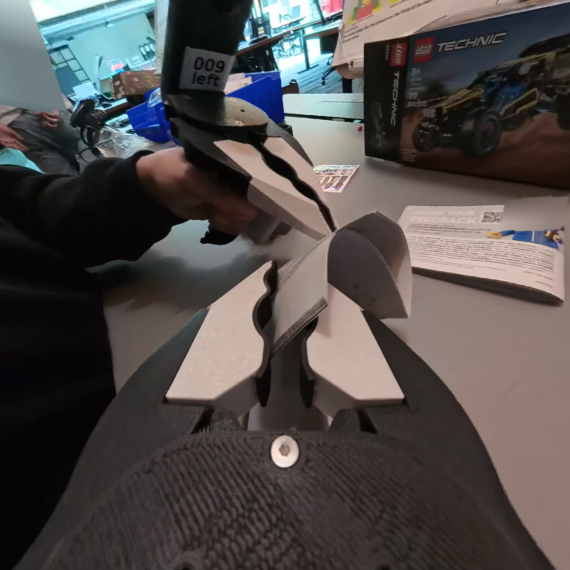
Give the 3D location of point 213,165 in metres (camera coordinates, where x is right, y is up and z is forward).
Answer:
(-0.045, 0.075, 0.150)

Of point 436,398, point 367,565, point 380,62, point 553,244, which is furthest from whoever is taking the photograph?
point 380,62

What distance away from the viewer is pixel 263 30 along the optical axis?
10.379 ft

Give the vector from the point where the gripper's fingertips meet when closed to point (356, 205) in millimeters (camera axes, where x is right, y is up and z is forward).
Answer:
(96, 93, 169)

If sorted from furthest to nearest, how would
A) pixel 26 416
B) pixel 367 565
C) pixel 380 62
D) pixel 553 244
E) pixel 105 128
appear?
pixel 105 128 > pixel 380 62 > pixel 553 244 > pixel 26 416 > pixel 367 565

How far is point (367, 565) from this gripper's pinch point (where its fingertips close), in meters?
0.130

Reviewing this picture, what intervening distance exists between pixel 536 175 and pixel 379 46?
0.773 feet

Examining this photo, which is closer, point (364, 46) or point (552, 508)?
point (552, 508)

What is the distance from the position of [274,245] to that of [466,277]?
20.4 centimetres

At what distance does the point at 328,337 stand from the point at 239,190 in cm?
11.5

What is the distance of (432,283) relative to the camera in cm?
21.5

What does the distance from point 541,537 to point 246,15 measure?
1.077ft

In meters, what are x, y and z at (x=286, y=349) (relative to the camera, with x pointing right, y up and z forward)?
(0.001, -0.056, 0.206)

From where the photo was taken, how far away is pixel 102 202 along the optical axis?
25.7cm

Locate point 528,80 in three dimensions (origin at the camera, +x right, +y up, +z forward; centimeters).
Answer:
(22.4, 18.8, 22.0)

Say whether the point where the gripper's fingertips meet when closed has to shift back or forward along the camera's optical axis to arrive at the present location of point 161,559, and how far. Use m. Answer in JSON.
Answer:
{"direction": "back", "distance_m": 0.115}

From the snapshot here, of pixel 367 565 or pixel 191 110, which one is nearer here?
pixel 367 565

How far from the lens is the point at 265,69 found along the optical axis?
299.2cm

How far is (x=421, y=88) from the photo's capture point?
0.282 metres

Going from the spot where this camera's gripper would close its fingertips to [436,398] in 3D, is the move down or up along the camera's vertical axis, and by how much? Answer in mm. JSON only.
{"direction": "down", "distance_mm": 45}

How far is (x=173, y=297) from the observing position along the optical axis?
287mm

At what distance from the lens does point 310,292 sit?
0.100 metres

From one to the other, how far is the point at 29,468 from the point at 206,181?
0.231 meters

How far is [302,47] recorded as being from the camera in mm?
4903

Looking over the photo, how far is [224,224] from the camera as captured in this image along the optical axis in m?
0.222

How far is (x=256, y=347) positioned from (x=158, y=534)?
0.045 m

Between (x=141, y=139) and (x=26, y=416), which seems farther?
(x=141, y=139)
